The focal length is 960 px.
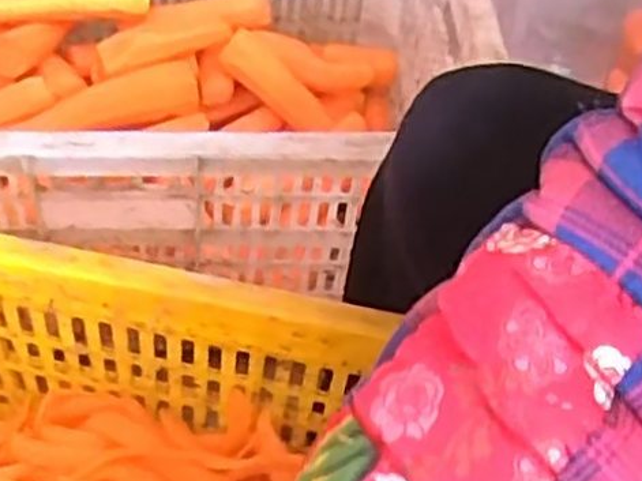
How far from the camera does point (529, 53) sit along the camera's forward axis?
0.903 meters

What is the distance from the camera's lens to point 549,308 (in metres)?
0.270

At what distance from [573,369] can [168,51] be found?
674 millimetres

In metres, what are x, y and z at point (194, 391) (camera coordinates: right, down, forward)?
(-0.081, 0.096, 0.607)

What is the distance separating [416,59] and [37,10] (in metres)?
0.340

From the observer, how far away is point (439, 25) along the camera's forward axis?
777 mm

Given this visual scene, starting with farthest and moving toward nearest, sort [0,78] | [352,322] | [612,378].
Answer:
1. [0,78]
2. [352,322]
3. [612,378]

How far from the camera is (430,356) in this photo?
10.79 inches

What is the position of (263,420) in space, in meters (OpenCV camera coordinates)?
(-0.035, 0.110, 0.585)

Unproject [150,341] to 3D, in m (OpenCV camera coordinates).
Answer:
(-0.100, 0.059, 0.561)

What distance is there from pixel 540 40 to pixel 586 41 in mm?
64

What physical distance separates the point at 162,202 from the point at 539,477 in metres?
0.449

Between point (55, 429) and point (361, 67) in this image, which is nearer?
point (55, 429)

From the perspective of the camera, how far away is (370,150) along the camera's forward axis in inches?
24.37

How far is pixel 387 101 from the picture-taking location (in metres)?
0.946

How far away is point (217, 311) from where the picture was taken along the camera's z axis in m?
0.519

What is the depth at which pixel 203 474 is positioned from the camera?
22.16 inches

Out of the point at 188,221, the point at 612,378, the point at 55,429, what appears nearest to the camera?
the point at 612,378

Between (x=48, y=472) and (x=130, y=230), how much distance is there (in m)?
0.186

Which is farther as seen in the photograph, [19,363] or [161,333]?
[19,363]

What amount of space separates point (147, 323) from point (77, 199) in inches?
5.82

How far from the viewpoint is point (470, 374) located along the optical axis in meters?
0.265
